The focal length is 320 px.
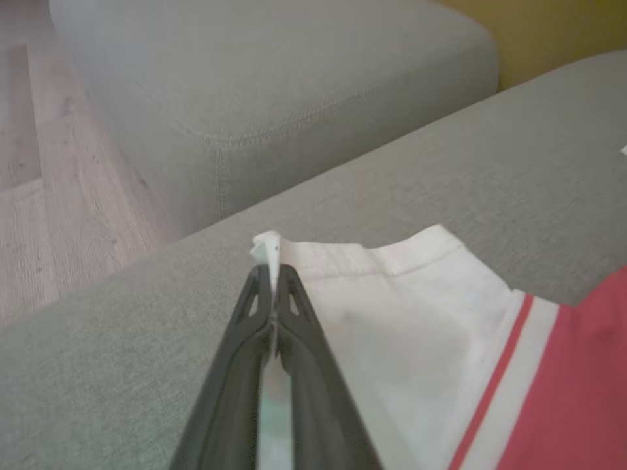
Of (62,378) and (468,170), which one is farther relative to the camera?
(468,170)

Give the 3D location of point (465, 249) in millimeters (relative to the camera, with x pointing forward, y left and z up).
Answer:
(173, -77, -8)

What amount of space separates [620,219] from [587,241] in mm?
34

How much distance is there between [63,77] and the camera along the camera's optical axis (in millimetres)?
1144

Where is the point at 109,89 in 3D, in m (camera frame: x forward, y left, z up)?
(0.498, 0.340, 0.245)

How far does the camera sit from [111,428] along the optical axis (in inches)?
4.77

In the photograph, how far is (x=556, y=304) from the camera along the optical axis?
149 millimetres

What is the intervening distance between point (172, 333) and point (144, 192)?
702 mm

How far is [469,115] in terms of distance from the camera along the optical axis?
0.32 metres

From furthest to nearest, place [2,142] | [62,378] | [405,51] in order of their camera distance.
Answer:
[2,142]
[405,51]
[62,378]

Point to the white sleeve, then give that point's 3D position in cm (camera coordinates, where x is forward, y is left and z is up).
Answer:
(408, 306), at (14.8, -4.2, -3.2)

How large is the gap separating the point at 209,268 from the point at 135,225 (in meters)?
0.60

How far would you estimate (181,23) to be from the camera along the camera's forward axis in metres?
0.47

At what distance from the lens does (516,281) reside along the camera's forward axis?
0.17 m

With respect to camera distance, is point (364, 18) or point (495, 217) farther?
point (364, 18)

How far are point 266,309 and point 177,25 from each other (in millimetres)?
547

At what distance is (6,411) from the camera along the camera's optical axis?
0.12 m

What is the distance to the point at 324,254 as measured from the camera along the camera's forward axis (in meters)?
0.15
